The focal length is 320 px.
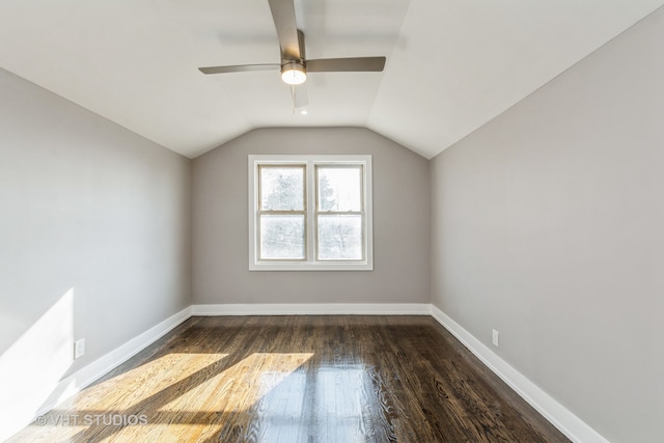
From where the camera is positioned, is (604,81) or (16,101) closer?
(604,81)

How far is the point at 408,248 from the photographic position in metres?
4.47

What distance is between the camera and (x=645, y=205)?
58.1 inches

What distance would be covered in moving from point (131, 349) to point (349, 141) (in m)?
3.52

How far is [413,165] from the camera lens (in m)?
4.50

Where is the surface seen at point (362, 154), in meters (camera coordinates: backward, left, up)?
(-4.49, -0.43, 0.95)

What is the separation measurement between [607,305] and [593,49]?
1375 millimetres

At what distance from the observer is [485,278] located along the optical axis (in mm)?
2980

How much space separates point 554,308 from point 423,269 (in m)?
2.42

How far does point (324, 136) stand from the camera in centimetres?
449

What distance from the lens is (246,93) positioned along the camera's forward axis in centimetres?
328

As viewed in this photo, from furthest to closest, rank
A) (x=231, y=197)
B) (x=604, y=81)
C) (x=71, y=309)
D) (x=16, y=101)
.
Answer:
(x=231, y=197)
(x=71, y=309)
(x=16, y=101)
(x=604, y=81)

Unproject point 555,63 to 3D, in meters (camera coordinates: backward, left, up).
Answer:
(-1.94, -1.36, 0.96)

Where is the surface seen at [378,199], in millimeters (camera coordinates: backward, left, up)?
(-4484, -649, 306)

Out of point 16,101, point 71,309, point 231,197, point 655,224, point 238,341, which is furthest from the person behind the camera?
point 231,197

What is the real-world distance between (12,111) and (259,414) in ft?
8.21

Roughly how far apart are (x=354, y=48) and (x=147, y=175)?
8.27ft

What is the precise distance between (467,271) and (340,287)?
1.76m

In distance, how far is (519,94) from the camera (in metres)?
2.36

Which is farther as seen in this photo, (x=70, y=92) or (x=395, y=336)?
(x=395, y=336)

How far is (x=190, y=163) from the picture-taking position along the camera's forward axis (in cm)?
445

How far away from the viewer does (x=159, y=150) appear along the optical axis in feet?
12.1

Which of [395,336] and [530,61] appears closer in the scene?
[530,61]
